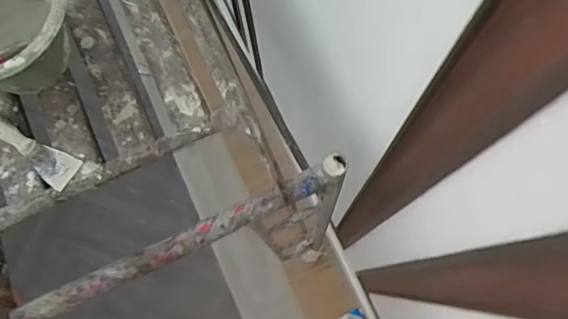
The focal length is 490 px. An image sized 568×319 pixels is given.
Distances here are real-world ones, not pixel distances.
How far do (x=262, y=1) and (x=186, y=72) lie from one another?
0.778m

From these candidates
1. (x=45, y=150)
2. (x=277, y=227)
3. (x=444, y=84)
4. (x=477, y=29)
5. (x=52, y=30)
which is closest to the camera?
(x=477, y=29)

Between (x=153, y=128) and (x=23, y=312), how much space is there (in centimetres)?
35.9

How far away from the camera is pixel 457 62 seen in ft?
1.665

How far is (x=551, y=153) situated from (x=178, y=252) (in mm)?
594

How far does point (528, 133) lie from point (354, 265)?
1956 millimetres

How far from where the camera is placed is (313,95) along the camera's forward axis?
5.454ft

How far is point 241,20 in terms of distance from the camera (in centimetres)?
222.0

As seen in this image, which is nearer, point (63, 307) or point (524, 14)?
point (524, 14)

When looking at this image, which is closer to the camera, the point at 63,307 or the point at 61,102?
the point at 63,307

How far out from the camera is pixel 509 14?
15.86 inches

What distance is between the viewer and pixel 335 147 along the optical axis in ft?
5.443

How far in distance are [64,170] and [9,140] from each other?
0.354 feet

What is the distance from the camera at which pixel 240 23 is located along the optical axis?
7.386 ft

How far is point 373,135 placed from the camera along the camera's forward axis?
1614 mm

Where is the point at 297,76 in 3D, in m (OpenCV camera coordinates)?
(0.045, -0.269, 1.602)

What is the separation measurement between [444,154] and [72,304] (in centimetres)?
63.3

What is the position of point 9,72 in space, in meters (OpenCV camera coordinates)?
(-0.390, -0.123, 0.700)

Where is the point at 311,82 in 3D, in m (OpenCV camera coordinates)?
(0.089, -0.254, 1.625)

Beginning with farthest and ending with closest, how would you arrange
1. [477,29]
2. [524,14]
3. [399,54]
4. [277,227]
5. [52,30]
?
1. [399,54]
2. [277,227]
3. [52,30]
4. [477,29]
5. [524,14]

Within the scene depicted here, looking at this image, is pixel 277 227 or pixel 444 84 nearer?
pixel 444 84

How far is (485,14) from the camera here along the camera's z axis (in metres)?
0.428

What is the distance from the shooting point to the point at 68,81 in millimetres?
900
